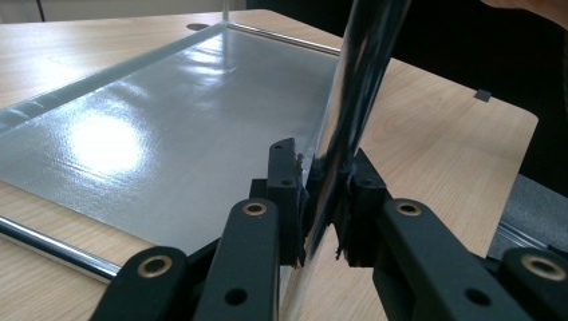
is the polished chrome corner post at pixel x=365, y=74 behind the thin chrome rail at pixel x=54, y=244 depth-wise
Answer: No
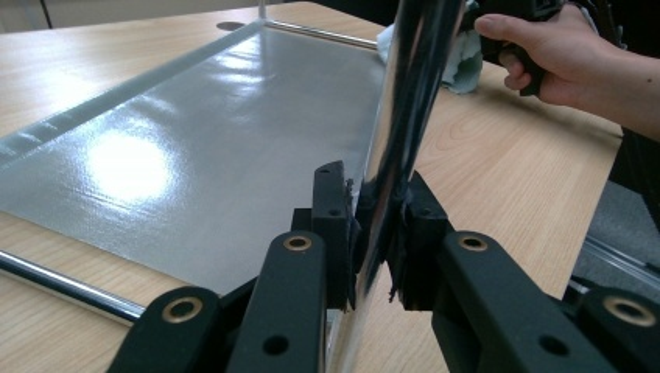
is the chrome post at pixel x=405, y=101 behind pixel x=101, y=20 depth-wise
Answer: No
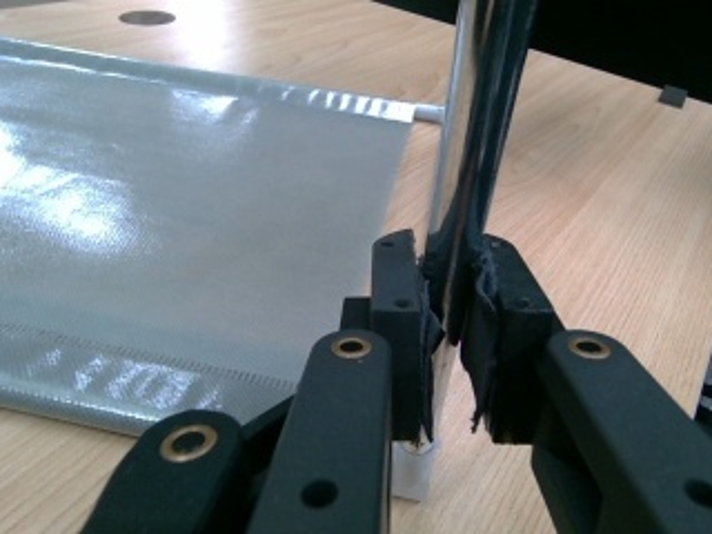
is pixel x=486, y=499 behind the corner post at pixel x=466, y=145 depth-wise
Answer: Yes
